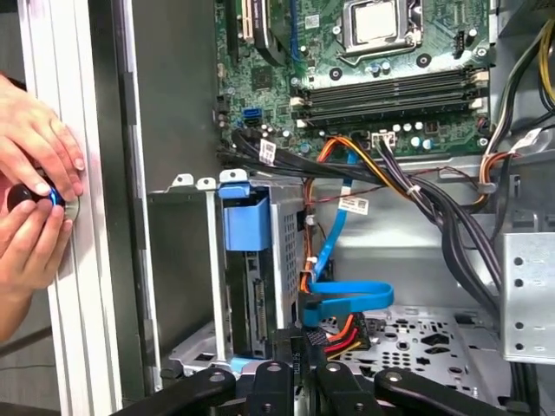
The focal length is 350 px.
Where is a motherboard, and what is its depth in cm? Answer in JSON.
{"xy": [367, 71], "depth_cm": 30.7}
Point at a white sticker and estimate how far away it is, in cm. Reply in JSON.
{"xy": [266, 155], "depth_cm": 27.0}
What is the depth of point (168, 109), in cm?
25.9
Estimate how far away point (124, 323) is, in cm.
21.5
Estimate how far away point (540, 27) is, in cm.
26.6
